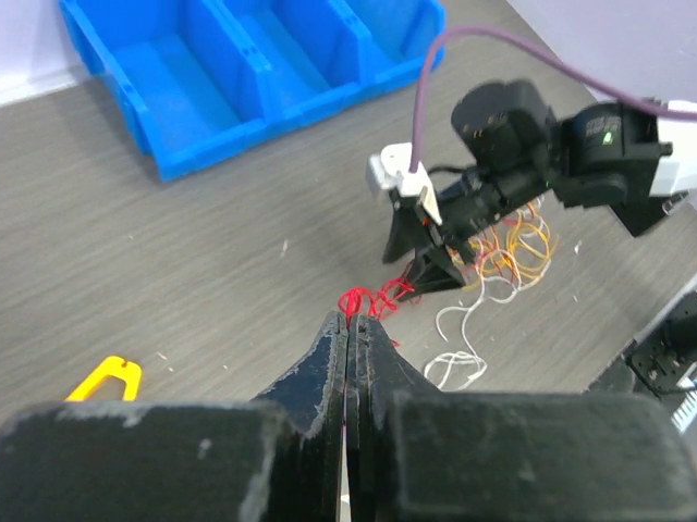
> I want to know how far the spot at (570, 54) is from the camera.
905 millimeters
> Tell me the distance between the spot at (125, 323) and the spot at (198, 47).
388 millimeters
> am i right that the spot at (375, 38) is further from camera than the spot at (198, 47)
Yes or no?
Yes
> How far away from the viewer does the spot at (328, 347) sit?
107 millimeters
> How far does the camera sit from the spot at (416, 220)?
449 millimeters
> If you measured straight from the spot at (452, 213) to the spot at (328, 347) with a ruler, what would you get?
366 millimeters
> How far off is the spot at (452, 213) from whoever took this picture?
452 millimeters
